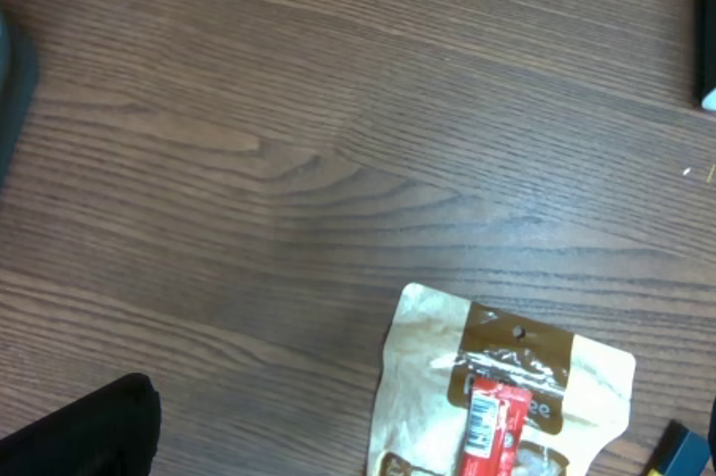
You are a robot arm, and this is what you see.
closer_to_gripper the yellow highlighter at column 673, row 475 or the packet at column 459, row 341: The packet.
